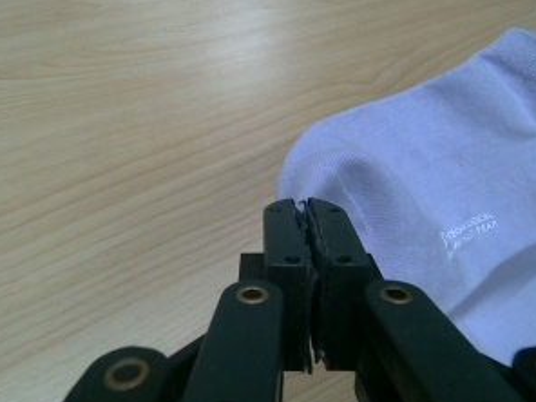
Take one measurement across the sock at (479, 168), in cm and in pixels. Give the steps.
Actual span ≈ 8.0 cm
Edge pixels: (426, 83), (528, 248)
Span in pixels = √((528 - 426)² + (248 - 83)²) = 194 px
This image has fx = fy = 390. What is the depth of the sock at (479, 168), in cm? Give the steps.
Depth = focal length × actual span / span in pixels = 390 × 8.0 / 194 = 16.1 cm
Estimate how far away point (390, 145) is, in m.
0.145
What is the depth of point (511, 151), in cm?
16.2
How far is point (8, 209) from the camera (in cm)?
19.5
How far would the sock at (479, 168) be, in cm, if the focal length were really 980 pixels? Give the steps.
Depth = focal length × actual span / span in pixels = 980 × 8.0 / 194 = 40.4 cm
